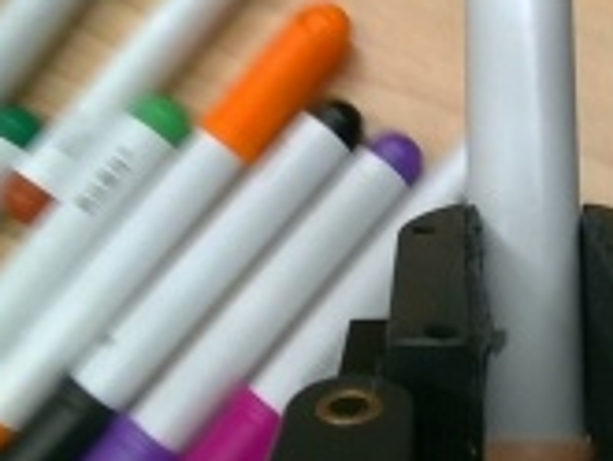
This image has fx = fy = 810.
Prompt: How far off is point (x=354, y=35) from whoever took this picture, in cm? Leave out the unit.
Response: 22.1

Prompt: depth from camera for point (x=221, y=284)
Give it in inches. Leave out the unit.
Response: 7.7

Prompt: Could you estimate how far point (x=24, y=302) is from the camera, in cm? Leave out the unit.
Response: 20.3

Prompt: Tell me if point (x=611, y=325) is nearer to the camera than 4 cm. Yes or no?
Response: no

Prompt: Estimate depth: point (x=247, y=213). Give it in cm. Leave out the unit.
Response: 19.8

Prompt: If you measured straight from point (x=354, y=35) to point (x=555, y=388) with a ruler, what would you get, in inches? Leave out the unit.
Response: 5.8

